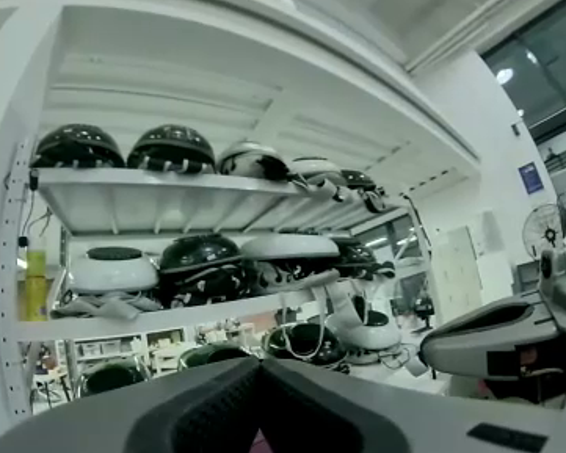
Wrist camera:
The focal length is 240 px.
1. What's the camera's distance to the spot at pixel (209, 77)?
It's about 1.45 metres away.
2. I'd like the distance from the camera to the spot at pixel (187, 72).
Somewhere near 1.36 metres.
3. Distance of the spot at pixel (242, 215) from camera < 0.5 metres?
No
4. Quick one: depth of the spot at pixel (308, 173)?
It's about 1.04 metres away.
5. What's the camera's distance to the spot at pixel (442, 170)?
Depth: 3.89 metres.
